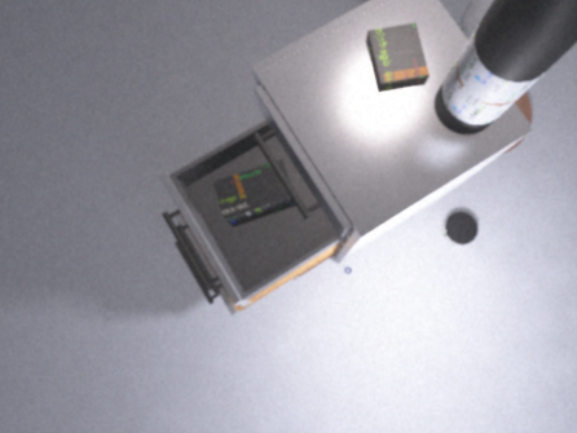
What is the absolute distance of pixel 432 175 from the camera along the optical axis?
0.58 m

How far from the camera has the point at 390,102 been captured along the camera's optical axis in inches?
23.77

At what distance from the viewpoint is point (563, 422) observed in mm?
1007

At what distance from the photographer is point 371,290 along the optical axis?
108.7 cm

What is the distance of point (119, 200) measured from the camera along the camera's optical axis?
116.2cm

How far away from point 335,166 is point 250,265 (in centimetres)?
27.9

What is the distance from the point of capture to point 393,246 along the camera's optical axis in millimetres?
1103

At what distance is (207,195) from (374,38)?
40.1 cm

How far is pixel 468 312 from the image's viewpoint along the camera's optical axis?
3.490 feet

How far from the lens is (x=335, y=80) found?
24.16 inches

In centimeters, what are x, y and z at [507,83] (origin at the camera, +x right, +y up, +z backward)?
(23.2, 14.1, -44.2)

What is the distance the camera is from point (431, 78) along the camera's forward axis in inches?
23.89

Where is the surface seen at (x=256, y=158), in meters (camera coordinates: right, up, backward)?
(-0.058, 0.108, -0.816)

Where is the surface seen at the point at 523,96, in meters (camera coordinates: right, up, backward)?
(0.641, 0.329, -1.139)
